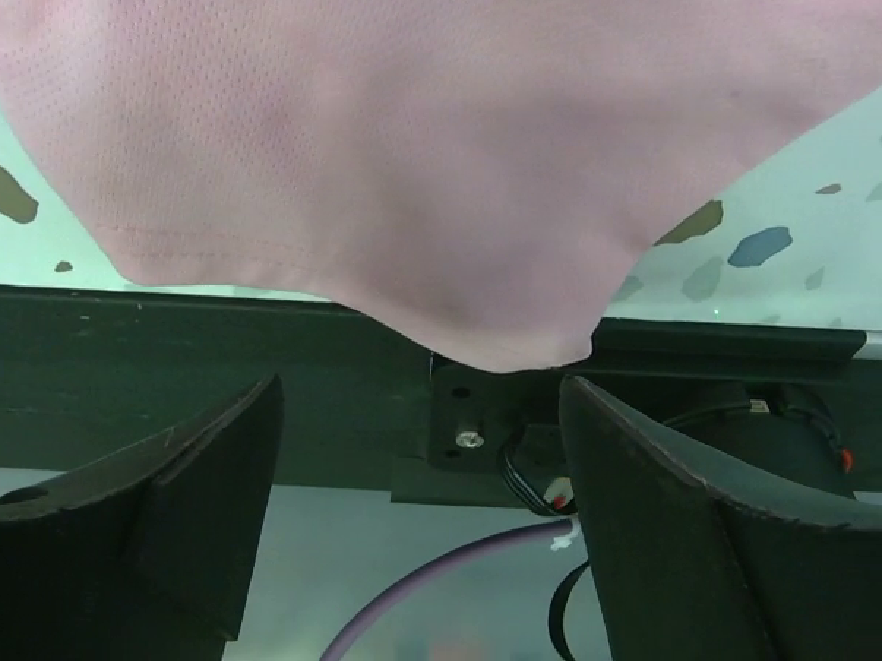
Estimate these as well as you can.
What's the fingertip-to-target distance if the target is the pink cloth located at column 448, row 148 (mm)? 60mm
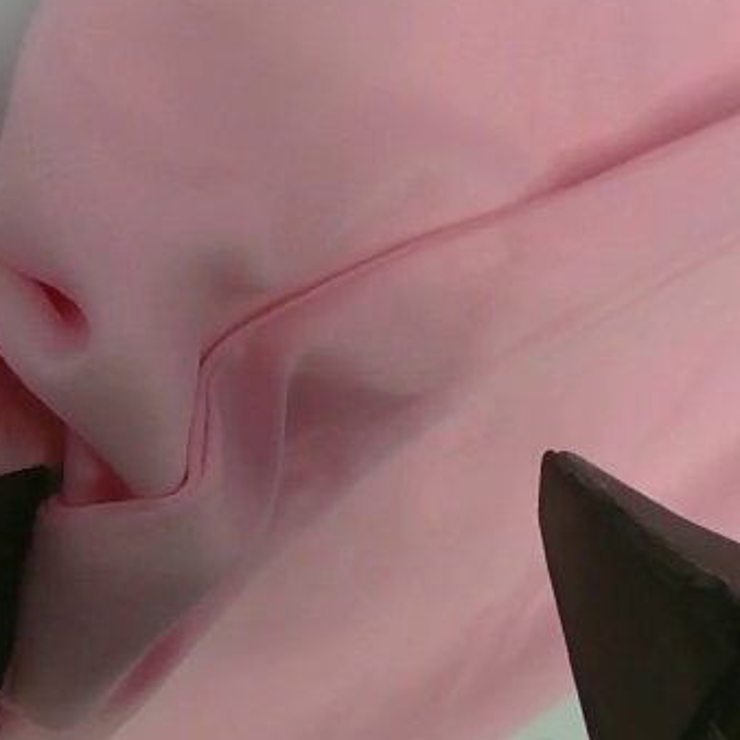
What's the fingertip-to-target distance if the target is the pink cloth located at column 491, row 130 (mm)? 74mm
